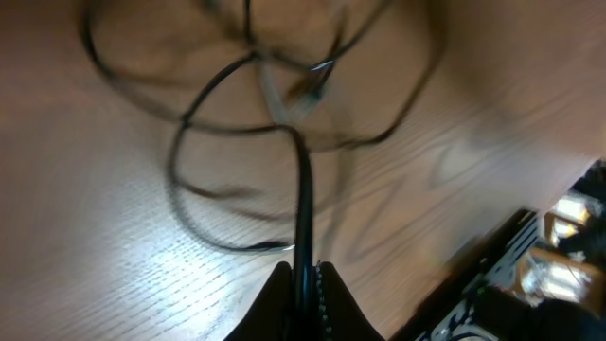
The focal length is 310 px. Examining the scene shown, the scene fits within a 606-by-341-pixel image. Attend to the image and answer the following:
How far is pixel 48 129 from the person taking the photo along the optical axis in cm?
17.4

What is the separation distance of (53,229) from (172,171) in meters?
0.076

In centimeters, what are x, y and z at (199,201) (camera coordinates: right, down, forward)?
(-7.9, 2.2, 22.8)

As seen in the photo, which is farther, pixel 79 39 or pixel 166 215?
pixel 166 215

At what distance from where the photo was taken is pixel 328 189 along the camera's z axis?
0.292m

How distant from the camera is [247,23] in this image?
222 millimetres

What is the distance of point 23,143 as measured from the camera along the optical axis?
17.0cm

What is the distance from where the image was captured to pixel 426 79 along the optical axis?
1.101ft

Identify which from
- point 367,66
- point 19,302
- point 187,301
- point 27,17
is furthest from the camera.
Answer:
point 367,66

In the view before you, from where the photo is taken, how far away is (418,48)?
0.321 meters

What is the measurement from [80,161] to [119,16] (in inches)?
3.55

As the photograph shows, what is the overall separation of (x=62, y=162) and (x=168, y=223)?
7.4 cm

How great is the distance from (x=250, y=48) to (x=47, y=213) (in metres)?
0.168

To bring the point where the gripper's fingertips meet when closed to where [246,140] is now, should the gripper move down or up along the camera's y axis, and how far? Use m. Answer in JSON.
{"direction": "up", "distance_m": 0.057}

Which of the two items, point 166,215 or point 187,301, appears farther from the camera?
point 187,301

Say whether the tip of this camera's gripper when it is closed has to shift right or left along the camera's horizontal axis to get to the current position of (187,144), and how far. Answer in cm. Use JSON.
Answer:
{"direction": "left", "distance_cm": 8.2}

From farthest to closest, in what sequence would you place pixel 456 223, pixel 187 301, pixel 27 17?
pixel 456 223 > pixel 187 301 > pixel 27 17

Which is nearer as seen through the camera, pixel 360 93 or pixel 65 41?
pixel 65 41

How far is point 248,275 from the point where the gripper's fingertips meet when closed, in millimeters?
183

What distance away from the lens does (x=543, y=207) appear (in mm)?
580

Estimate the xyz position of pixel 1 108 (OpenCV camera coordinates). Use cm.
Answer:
(-16.2, -3.3, 16.2)

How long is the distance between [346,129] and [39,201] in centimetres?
23.1

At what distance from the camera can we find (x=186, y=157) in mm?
217

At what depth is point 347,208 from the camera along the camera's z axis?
30.9 cm

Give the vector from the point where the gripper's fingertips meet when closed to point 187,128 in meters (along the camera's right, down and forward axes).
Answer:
(-0.081, -0.063, 0.118)

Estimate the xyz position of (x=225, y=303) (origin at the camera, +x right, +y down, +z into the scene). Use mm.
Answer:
(-67, 111, 257)

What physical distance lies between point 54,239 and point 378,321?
337 millimetres
